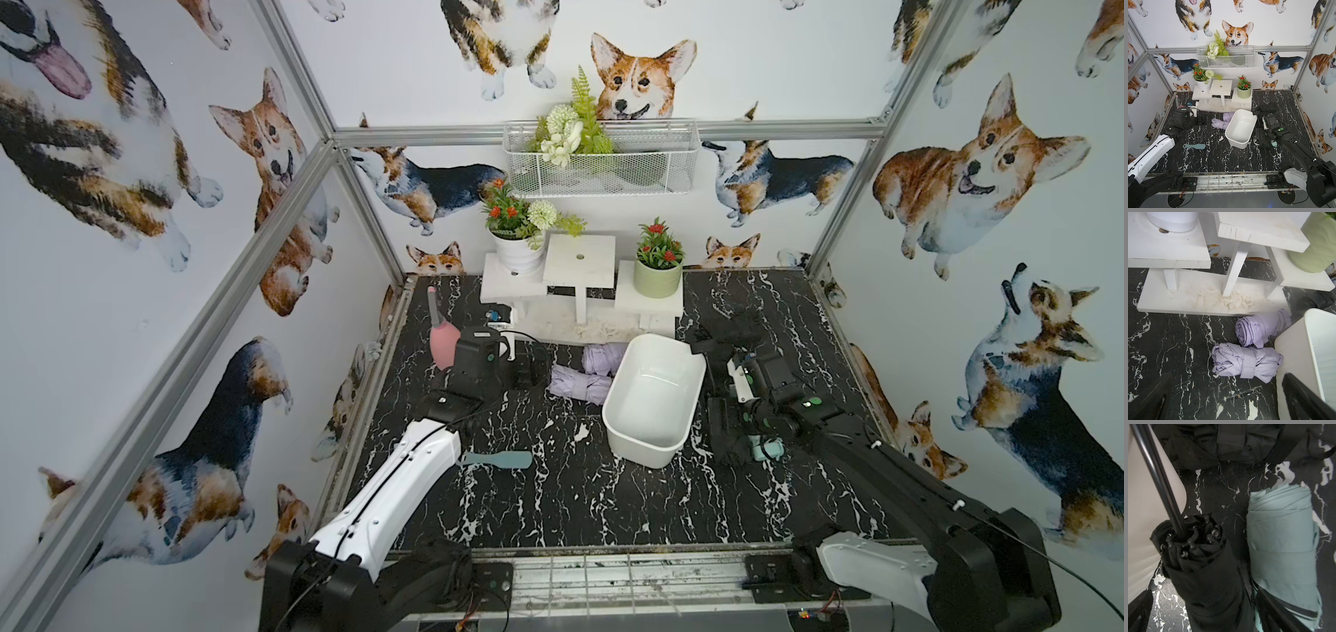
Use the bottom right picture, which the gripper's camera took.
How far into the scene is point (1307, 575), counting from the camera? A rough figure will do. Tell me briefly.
About 5 inches.
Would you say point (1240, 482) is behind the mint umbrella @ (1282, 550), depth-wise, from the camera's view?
Yes.
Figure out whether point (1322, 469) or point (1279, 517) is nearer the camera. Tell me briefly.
Point (1279, 517), it seems.
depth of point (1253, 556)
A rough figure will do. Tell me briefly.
The depth is 6 inches.
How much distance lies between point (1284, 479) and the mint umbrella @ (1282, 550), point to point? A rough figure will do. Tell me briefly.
About 4 inches.
